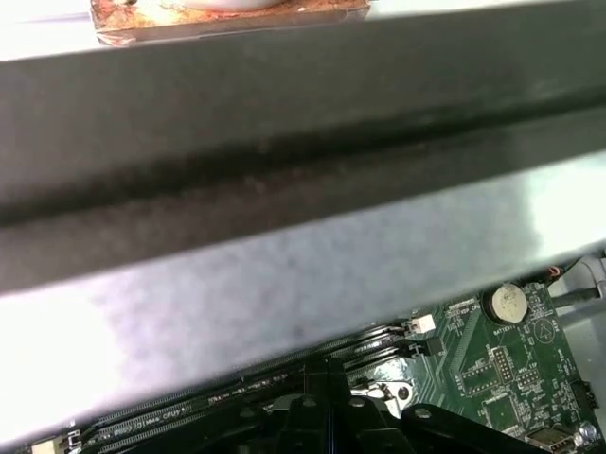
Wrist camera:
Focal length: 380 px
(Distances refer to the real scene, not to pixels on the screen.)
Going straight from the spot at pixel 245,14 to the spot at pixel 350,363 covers 19.2 centimetres.
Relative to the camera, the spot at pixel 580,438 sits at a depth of 17.1 centimetres.
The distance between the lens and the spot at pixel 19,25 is 19.0 centimetres.
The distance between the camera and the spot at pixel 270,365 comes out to 15.9 centimetres.
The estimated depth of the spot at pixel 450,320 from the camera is 18.2 centimetres.
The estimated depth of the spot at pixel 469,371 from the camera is 17.8 centimetres.
